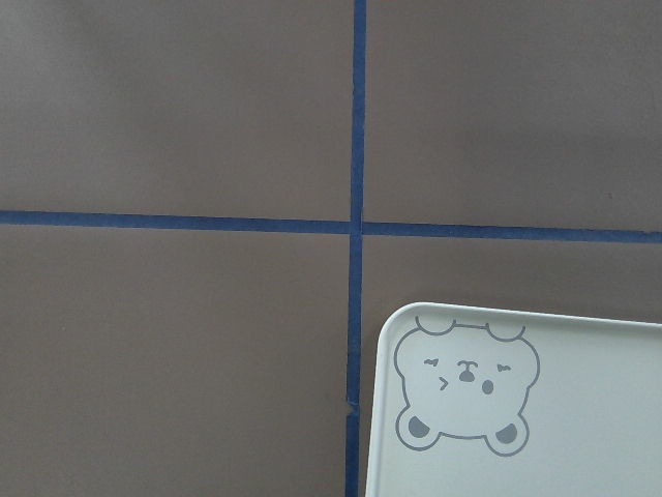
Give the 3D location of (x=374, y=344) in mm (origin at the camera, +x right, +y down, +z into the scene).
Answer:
(33, 71, 367)

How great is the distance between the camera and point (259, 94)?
14.87 inches

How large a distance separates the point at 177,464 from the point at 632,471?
1.134 feet

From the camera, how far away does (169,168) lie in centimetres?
36.9

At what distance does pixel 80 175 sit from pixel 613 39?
0.444 m

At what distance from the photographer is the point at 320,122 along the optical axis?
1.243ft

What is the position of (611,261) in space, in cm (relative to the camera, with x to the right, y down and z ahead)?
(22.4, 0.8, 38.4)

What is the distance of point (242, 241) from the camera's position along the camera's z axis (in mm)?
368

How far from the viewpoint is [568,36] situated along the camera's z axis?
397 millimetres

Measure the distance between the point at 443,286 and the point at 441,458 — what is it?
0.129m

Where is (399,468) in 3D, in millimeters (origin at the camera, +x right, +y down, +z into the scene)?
(51, 162, 358)

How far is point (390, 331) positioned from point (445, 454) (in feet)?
0.328

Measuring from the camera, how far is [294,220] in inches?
14.64

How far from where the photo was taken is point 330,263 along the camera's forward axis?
14.59 inches

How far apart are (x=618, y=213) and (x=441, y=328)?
0.173 meters

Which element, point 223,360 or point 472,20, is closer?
point 223,360

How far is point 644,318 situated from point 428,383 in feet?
0.599

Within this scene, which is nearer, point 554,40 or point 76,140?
point 76,140

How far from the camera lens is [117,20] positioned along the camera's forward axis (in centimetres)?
37.6

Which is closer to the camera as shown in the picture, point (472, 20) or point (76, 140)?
point (76, 140)

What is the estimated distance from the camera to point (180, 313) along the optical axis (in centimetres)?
36.1
